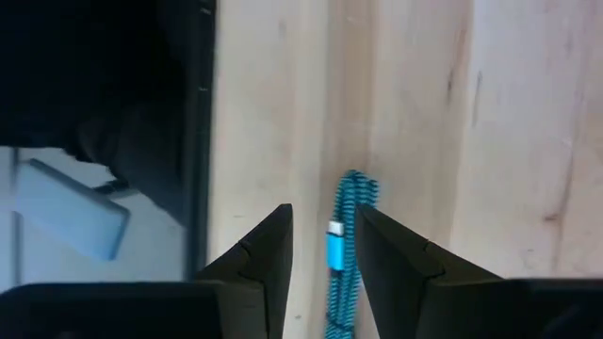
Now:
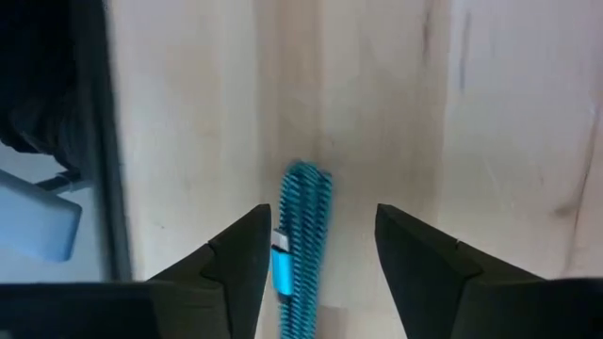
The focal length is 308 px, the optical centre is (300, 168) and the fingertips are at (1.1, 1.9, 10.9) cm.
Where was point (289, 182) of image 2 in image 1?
[343, 185]
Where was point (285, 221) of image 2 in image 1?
[339, 213]
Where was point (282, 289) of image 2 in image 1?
[334, 265]
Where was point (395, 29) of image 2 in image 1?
[427, 82]
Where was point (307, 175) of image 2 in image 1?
[358, 180]
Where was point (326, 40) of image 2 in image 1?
[376, 86]
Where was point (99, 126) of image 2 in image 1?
[197, 140]
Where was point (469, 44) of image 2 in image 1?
[481, 96]
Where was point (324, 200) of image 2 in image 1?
[370, 198]
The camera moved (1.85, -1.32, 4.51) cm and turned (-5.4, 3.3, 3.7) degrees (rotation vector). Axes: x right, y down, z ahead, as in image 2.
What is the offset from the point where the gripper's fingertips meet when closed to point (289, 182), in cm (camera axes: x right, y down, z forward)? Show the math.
In image 1: (343, 185)
Lens distortion: small
Corrected for the turn = (343, 185) rotated by (5.4, -3.3, -3.7) degrees = (325, 154)
Disparity in x = 325 − 289 = 36 px
Pixels from centre = 325 − 300 = 25 px
Depth = (focal length × move right − pixels from centre × move ahead) ÷ disparity = (308 × 1.85 − 25 × 4.51) ÷ 36 = (569.8 − 112.75) ÷ 36 = 457.05 ÷ 36 = 12.7 cm
Right of the camera = (x − centre x) × depth ÷ focal length = (289 − 300) × 12.7 ÷ 308 = -0.5 cm
Down from the camera = (y − centre y) × depth ÷ focal length = (182 − 168) × 12.7 ÷ 308 = 0.6 cm
Offset = (right, down, depth) − fingertips = (-0.5, 0.6, 12.7) − (1.1, 1.9, 10.9) = (-1.6, -1.3, 1.8) cm
Between the fingers? no
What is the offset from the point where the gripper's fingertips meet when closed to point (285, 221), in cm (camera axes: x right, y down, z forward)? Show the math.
In image 1: (339, 213)
Lens distortion: small
Corrected for the turn = (339, 213) rotated by (5.4, -3.3, -3.7) degrees = (323, 182)
Disparity in y = 182 − 221 = -39 px
Pixels from centre = 182 − 168 = 14 px
Depth = (focal length × move down − pixels from centre × move ahead) ÷ disparity = (308 × (-1.32) − 14 × 4.51) ÷ (-39) = (-406.56 − 63.14) ÷ (-39) = -469.7 ÷ (-39) = 12.0 cm
Right of the camera = (x − centre x) × depth ÷ focal length = (285 − 300) × 12.0 ÷ 308 = -0.6 cm
Down from the camera = (y − centre y) × depth ÷ focal length = (221 − 168) × 12.0 ÷ 308 = 2.1 cm
Offset = (right, down, depth) − fingertips = (-0.6, 2.1, 12.0) − (1.1, 1.9, 10.9) = (-1.7, 0.2, 1.1) cm
Between the fingers? maybe
